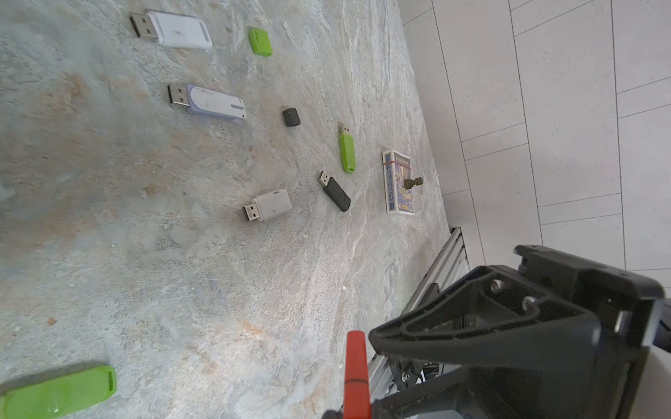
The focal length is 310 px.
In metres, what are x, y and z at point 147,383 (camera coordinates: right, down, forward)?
(-0.114, 0.100, 0.185)

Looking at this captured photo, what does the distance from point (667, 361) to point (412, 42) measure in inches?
25.21

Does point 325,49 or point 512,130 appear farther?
point 512,130

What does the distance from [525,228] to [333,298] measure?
1.663 ft

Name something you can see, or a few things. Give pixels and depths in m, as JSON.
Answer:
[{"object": "white drive", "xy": [179, 33], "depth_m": 0.242}, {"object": "red drive", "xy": [357, 411], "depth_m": 0.075}]

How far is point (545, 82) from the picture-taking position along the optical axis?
53.8cm

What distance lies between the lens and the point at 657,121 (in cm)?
47.2

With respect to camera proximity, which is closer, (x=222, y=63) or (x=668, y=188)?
(x=222, y=63)

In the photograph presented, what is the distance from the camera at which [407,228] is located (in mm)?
485

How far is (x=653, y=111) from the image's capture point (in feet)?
1.551

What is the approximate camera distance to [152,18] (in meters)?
0.229

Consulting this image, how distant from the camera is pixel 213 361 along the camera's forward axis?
217 mm

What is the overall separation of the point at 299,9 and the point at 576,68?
0.468 meters

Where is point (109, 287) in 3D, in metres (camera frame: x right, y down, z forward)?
(-0.129, 0.043, 0.182)

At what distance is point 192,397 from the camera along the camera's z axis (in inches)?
7.96

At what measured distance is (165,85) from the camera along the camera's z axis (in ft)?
0.757

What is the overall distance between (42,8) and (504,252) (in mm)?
742

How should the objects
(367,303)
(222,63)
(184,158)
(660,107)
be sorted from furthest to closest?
(660,107)
(367,303)
(222,63)
(184,158)
